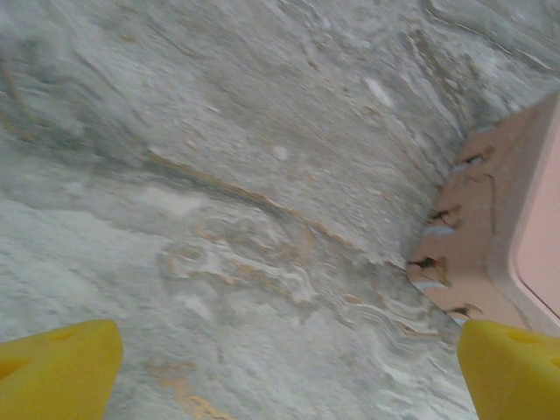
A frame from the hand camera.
- So how far away from us is pixel <165, 145> in this picture?
A) 21.1 cm B) 7.1 cm C) 12.2 cm
- A)
- Camera distance of pixel <101, 308>?
A) 18.0 cm B) 27.1 cm
- A)
- Give me the range from the camera to pixel <126, 345>.
A) 18.1 cm B) 30.9 cm C) 52.8 cm
- A)
- I need to know if pixel <158, 253> is closer than 10 cm to the camera.
A) No B) Yes
- A)
- Is the camera closer to pixel <380, 151> than to pixel <83, 65>?
A) Yes B) No
- B)
- what's the real distance pixel <101, 308> to pixel <158, 253>
A) 4.0 cm B) 6.4 cm C) 2.6 cm
- A)
- dist pixel <121, 43> to pixel <380, 151>?
A) 10.8 cm B) 20.0 cm C) 5.8 cm
- B)
